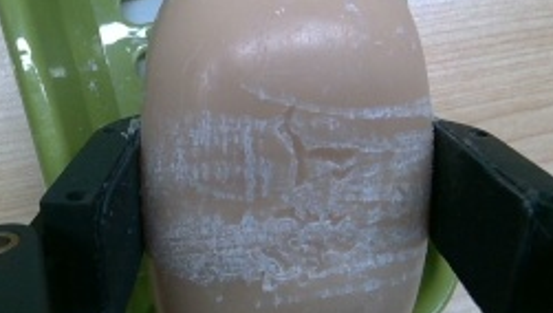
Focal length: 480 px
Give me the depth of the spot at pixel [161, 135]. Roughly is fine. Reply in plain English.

The spot at pixel [161, 135] sits 7 cm from the camera.

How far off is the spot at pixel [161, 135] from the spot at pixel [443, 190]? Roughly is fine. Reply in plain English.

A string stretched from the spot at pixel [443, 190] to the spot at pixel [161, 135] would measure 5 cm.

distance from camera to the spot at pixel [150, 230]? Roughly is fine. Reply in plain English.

Measured from the camera, the spot at pixel [150, 230] is 8 cm away.

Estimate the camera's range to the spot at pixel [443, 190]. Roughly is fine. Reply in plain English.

The spot at pixel [443, 190] is at a depth of 9 cm.

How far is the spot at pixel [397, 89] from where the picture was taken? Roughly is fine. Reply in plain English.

The spot at pixel [397, 89] has a depth from the camera of 8 cm.

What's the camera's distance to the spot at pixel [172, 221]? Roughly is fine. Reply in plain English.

The z-distance from the camera to the spot at pixel [172, 221] is 7 cm.

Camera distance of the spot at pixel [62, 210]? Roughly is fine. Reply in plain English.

From the lens, the spot at pixel [62, 210] is about 6 cm away.

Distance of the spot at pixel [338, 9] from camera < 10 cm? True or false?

true

